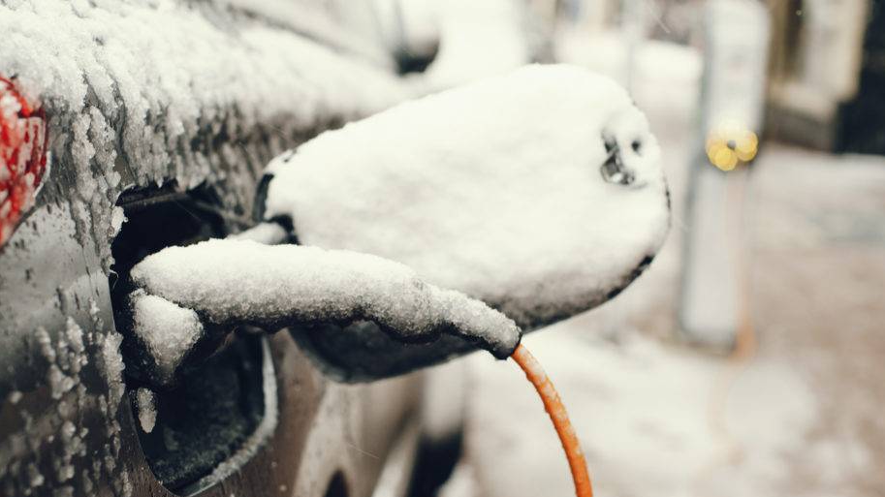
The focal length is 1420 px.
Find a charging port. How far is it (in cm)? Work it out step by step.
Position in the image: (214, 367)
Opposite edges: (155, 187), (212, 482)
Apparent size = √((212 - 155)² + (482 - 187)²) = 300 px
Physical size ≈ 16.3 cm
Depth = focal length · physical size / apparent size = 1420 · 16.3 / 300 = 77.2 cm
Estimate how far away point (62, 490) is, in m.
0.632
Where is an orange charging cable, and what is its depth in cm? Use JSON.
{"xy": [581, 491], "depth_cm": 85.0}
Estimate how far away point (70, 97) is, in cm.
66.4
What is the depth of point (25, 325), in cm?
62.3
